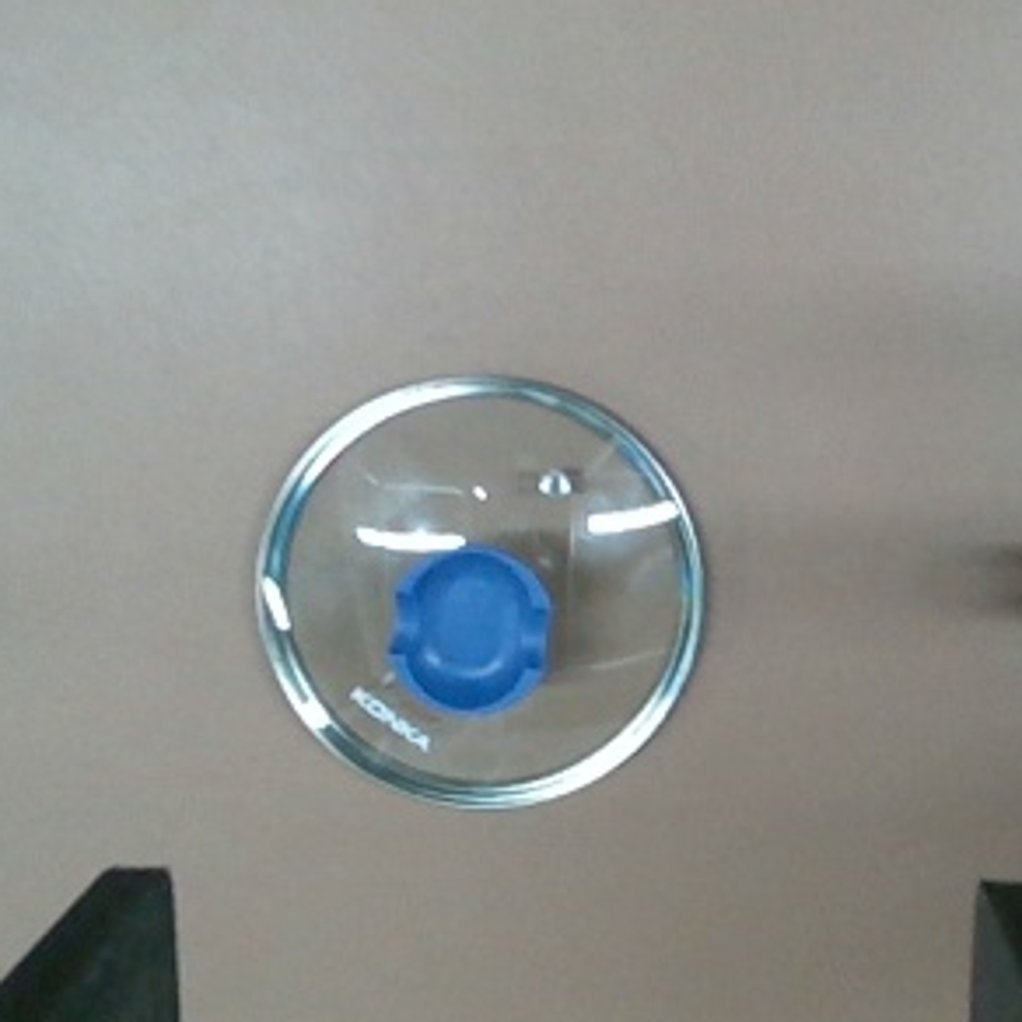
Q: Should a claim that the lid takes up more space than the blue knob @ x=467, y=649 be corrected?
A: no
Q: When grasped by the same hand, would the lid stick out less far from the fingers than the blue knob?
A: no
